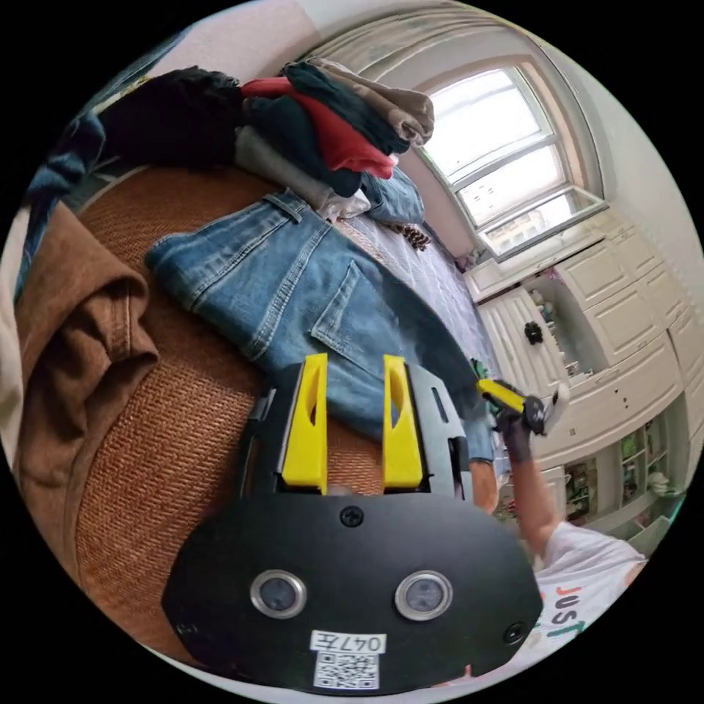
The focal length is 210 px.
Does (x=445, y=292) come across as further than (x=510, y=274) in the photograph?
No

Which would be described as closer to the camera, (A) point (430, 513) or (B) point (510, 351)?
(A) point (430, 513)

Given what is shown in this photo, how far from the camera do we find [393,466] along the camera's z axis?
0.066 metres

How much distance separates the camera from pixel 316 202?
37.4 centimetres

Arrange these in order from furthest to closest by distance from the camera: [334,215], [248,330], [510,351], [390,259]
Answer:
[510,351]
[390,259]
[334,215]
[248,330]

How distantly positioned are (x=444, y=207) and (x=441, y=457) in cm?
289.1

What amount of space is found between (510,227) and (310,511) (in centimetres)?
347.6

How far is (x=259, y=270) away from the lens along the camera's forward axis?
0.190 meters

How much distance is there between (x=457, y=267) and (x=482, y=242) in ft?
1.740

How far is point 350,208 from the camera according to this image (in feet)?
1.521

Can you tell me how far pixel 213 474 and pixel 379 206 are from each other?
80.1cm

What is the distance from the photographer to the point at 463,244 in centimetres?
241.2

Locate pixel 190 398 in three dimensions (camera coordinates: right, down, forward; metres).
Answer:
(-0.124, 0.031, 0.126)

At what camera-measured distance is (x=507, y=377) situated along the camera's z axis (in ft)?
5.737

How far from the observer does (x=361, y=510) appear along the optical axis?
0.157 feet

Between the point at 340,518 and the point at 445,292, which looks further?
the point at 445,292

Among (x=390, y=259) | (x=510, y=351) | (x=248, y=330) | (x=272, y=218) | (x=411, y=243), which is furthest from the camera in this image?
(x=510, y=351)

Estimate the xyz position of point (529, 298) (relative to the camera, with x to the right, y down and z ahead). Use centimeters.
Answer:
(197.8, -67.1, 177.2)

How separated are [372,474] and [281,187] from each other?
52.9cm

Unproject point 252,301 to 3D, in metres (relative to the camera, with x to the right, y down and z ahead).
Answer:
(-0.091, -0.050, 0.170)

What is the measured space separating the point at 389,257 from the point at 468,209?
9.017 feet

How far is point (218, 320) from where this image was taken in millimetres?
143

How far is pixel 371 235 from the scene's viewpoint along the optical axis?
23.11 inches
